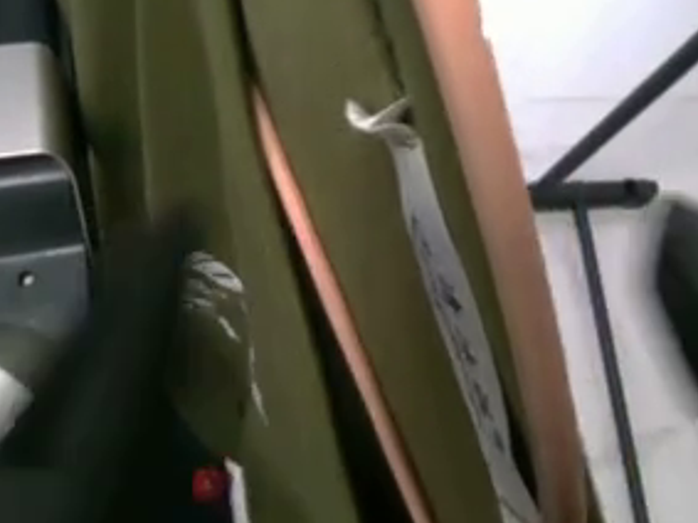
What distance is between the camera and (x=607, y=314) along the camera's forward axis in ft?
3.823

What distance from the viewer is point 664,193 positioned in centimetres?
123.9

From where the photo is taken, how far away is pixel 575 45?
128.4cm

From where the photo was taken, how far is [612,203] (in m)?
1.204

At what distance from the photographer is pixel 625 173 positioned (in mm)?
1238

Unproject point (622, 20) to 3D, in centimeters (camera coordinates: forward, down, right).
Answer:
(131.4, -40.3, 45.8)

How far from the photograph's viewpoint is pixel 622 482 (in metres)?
1.100

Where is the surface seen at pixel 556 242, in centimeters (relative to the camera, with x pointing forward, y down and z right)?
(117.2, -2.8, 30.5)

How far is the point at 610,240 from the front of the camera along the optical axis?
1.199 meters

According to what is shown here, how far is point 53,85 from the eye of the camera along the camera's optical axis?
319 millimetres

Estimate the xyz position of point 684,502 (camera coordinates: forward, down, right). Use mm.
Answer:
(1113, 336, 469)

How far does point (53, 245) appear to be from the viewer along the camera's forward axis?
0.324 metres
